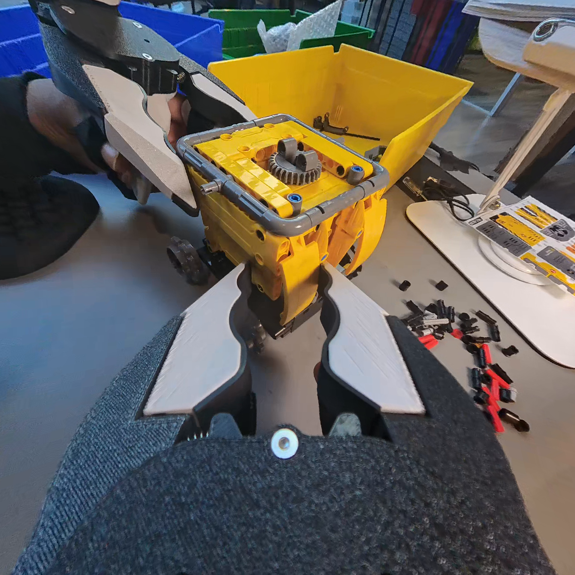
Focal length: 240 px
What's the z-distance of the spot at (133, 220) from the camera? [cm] 24.8 centimeters
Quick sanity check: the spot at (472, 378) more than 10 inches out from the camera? nope
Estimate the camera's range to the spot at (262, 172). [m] 0.120 meters
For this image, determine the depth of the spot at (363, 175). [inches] 5.1 inches
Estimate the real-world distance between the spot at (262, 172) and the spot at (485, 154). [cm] 298.6 centimeters
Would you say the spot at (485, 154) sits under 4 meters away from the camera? yep
